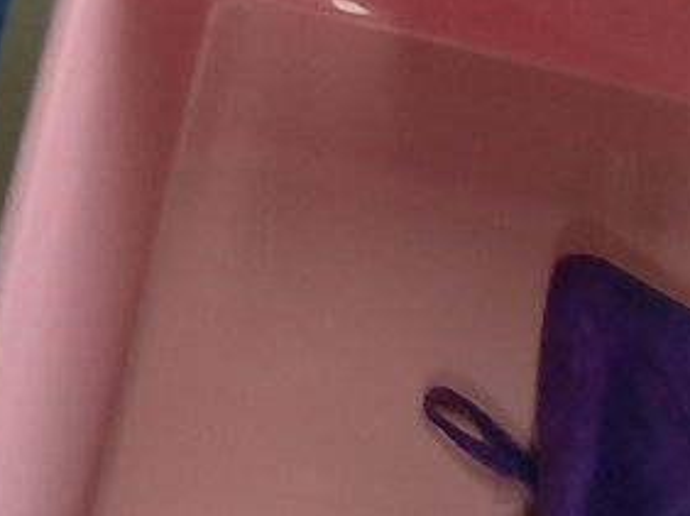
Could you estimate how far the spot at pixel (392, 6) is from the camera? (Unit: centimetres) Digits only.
29.9
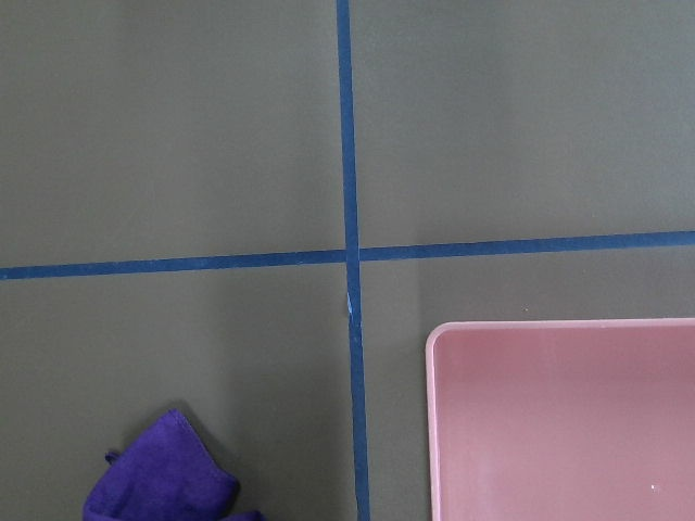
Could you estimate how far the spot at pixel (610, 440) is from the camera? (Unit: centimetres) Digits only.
35.3
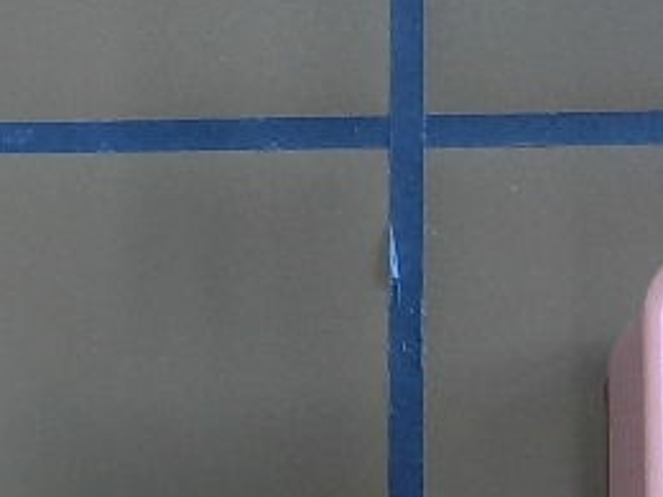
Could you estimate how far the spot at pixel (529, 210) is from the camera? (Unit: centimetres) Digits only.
34.8
